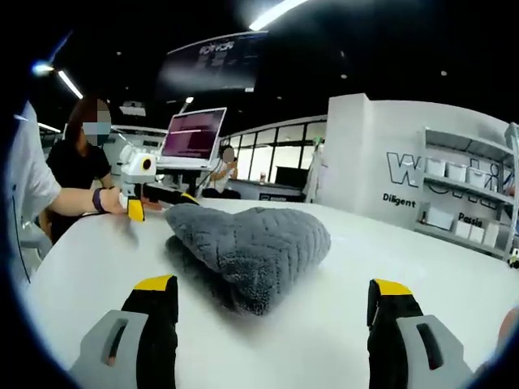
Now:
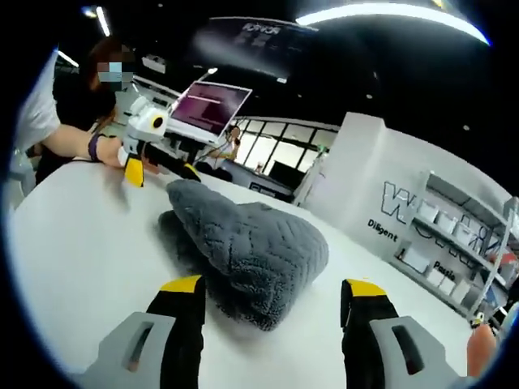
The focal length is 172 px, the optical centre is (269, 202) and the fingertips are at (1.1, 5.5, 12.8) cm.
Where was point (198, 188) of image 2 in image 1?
[190, 208]
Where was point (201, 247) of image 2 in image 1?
[196, 254]
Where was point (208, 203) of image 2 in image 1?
[197, 217]
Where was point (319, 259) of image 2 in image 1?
[313, 242]
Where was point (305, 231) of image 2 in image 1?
[294, 219]
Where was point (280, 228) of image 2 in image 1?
[265, 222]
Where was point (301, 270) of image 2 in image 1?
[289, 253]
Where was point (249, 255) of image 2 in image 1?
[233, 249]
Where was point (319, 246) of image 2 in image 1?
[312, 230]
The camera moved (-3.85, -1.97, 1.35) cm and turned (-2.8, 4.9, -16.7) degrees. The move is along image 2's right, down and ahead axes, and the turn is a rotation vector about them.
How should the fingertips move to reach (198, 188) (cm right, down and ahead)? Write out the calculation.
In image 1: (190, 208)
Lens distortion: too large to triangulate
Estimated depth ≈ 18.6 cm
Right of the camera ≈ -8.2 cm
Down from the camera ≈ -1.6 cm
Offset = (right, down, depth) − fingertips = (-8.2, -1.6, 18.6) − (1.1, 5.5, 12.8) = (-9.3, -7.1, 5.8) cm
Between the fingers? no
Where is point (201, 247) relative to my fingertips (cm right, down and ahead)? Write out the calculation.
In image 1: (196, 254)
Lens distortion: too large to triangulate
Estimated depth ≈ 13.9 cm
Right of the camera ≈ -6.0 cm
Down from the camera ≈ 4.0 cm
Offset = (right, down, depth) − fingertips = (-6.0, 4.0, 13.9) − (1.1, 5.5, 12.8) = (-7.1, -1.5, 1.1) cm
Between the fingers? no
